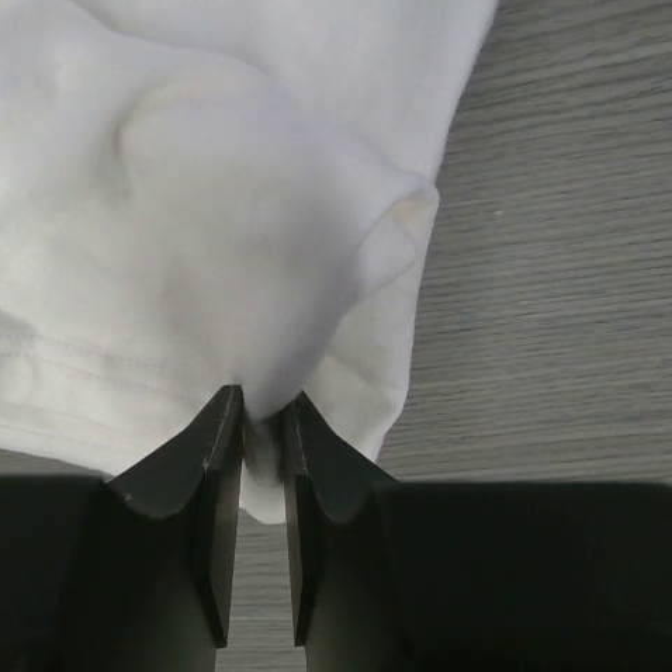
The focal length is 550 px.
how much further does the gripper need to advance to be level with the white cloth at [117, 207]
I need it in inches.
approximately 1.2 in
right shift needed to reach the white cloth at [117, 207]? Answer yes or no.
no
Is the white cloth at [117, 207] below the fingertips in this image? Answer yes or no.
no
